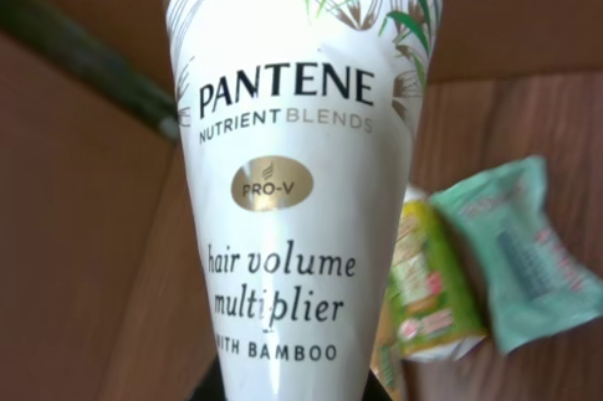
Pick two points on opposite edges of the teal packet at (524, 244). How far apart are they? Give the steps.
Real span ≈ 13.2 cm
Endpoints: (491, 170), (563, 331)
Span in the image = √((563 − 491)² + (331 − 170)²) = 176 px
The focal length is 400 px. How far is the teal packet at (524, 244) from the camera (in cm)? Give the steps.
Distance from the camera = focal length × real span ÷ span in the image = 400 × 13.2 ÷ 176 = 30.0 cm
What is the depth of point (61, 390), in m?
0.42
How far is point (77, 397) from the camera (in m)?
0.44
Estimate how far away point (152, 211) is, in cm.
52.0
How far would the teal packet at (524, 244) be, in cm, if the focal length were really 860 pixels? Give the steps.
Distance from the camera = focal length × real span ÷ span in the image = 860 × 13.2 ÷ 176 = 64.5 cm
